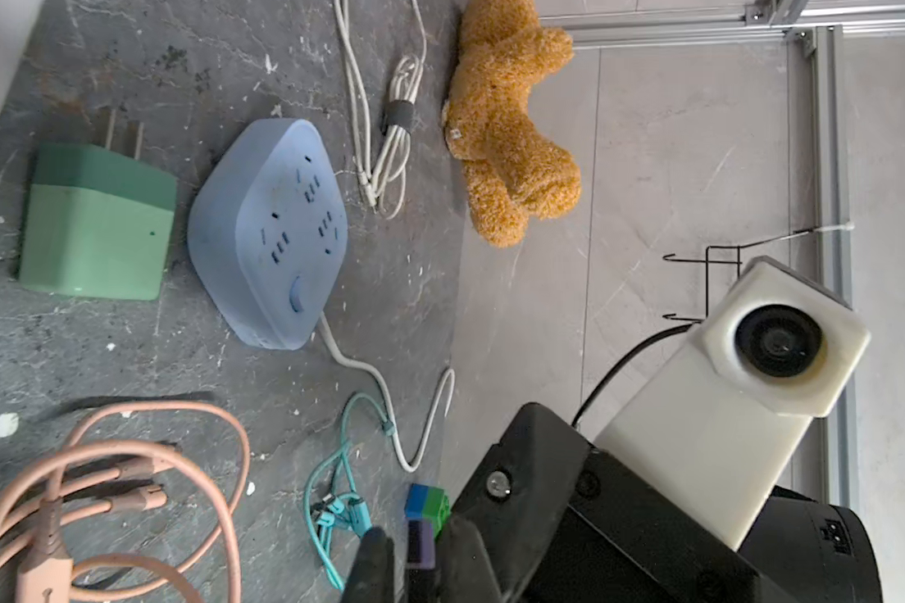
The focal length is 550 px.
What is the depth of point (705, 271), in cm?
73.7
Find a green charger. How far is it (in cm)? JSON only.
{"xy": [95, 225], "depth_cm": 17.6}
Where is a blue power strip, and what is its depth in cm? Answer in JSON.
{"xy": [270, 229], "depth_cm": 26.3}
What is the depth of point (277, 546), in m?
0.34
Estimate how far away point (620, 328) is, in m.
0.76
